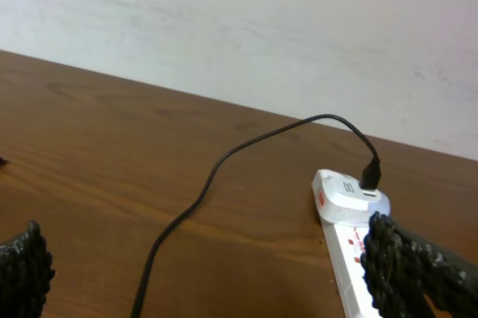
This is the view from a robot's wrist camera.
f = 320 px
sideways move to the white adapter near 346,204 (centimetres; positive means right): 14.5
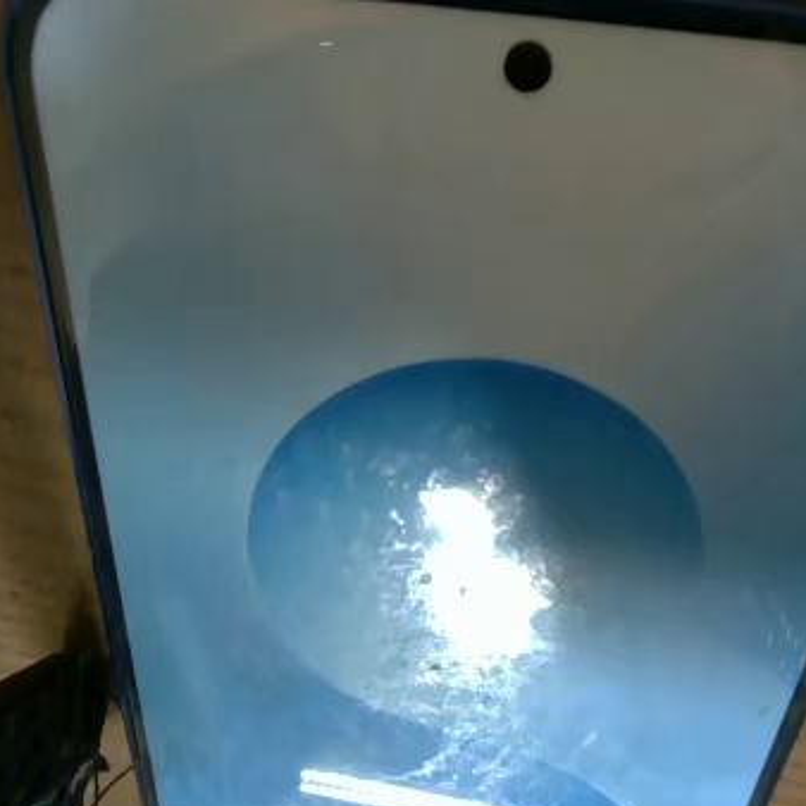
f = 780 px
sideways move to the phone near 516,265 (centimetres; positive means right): 0.4
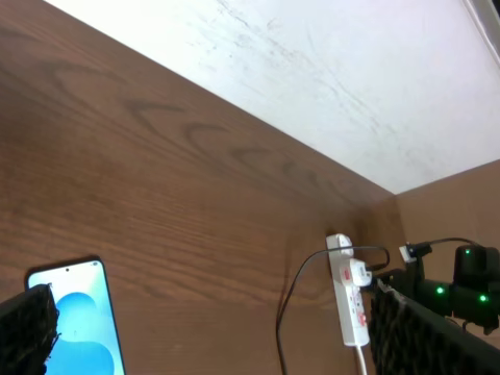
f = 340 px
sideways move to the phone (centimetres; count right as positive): -12.5
